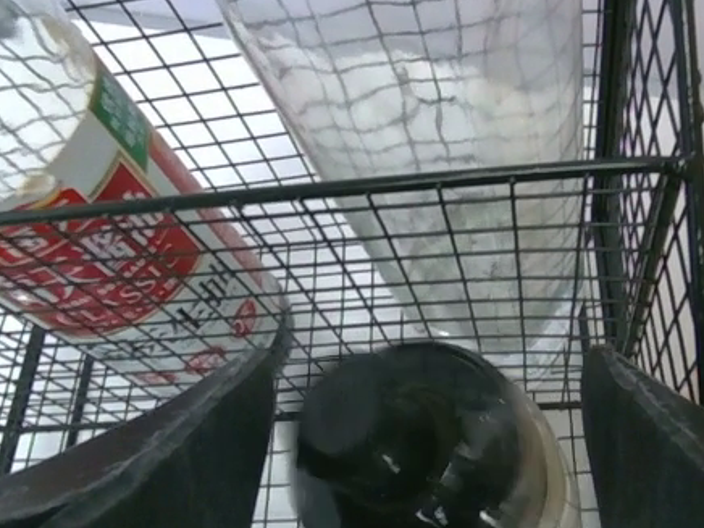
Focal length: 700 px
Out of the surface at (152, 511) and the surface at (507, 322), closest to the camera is the surface at (152, 511).
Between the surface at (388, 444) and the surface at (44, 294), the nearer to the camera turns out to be the surface at (388, 444).
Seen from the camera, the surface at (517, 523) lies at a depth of 12.8 centimetres.
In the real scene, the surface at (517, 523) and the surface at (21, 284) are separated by 13.4 centimetres, point to point.
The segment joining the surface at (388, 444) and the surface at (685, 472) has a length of 5.1 centimetres.
